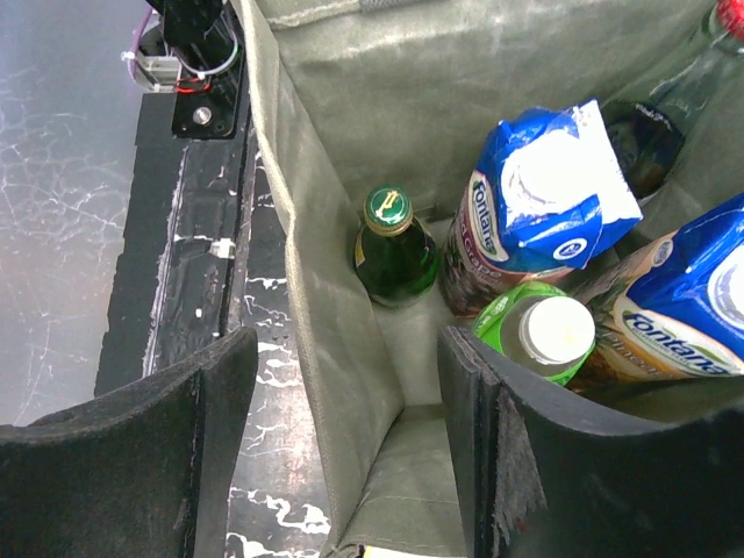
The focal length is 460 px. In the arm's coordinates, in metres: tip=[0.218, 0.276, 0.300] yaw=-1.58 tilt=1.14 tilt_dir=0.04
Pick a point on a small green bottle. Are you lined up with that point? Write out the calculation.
Small green bottle: pixel (396, 258)
Where the gripper would land if lowered vertically: (372, 363)
Gap right in the image ≈ 0.014 m
Gap up in the image ≈ 0.073 m
Image right, in the arm's axes = (cos(yaw), sin(yaw)) = (cos(-1.58), sin(-1.58)) = (-0.009, -1.000)
Image up, in the arm's axes = (-sin(yaw), cos(yaw)) = (1.000, -0.009)
Move = gap right × image right + gap up × image up = 0.014 × (-0.009, -1.000) + 0.073 × (1.000, -0.009) = (0.073, -0.015) m
Target = tip + move = (0.218, 0.276) + (0.073, -0.015) = (0.291, 0.261) m
Distance to move = √(0.073² + (-0.015)²) = 0.075 m
Lined up (within 0.02 m)? 0.075 ≥ 0.02, so no
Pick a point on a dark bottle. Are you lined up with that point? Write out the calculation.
Dark bottle: pixel (652, 115)
Where the gripper would land if lowered vertically: (372, 363)
Gap right in the image ≈ 0.146 m
Gap up in the image ≈ 0.116 m
Image right, in the arm's axes = (cos(yaw), sin(yaw)) = (cos(-1.58), sin(-1.58)) = (-0.009, -1.000)
Image up, in the arm's axes = (-sin(yaw), cos(yaw)) = (1.000, -0.009)
Move = gap right × image right + gap up × image up = 0.146 × (-0.009, -1.000) + 0.116 × (1.000, -0.009) = (0.115, -0.147) m
Target = tip + move = (0.218, 0.276) + (0.115, -0.147) = (0.333, 0.129) m
Distance to move = √(0.115² + (-0.147)²) = 0.187 m
Lined up (within 0.02 m)? 0.187 ≥ 0.02, so no
